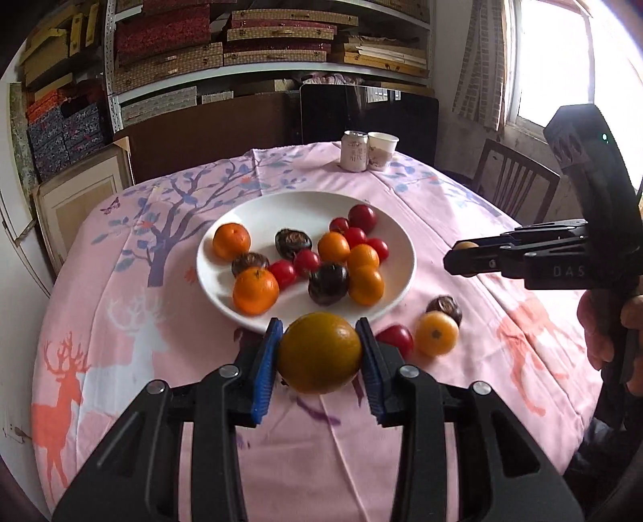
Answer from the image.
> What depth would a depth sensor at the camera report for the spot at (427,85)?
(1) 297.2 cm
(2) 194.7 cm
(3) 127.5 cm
(3)
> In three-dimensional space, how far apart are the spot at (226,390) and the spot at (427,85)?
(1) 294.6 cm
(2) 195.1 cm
(2)
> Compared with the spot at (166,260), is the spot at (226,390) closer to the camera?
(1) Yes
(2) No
(1)
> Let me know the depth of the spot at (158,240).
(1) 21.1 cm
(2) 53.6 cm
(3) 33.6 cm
(3)
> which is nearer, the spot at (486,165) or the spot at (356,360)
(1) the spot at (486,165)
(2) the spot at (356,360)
(2)
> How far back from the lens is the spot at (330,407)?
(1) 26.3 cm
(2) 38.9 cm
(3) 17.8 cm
(3)
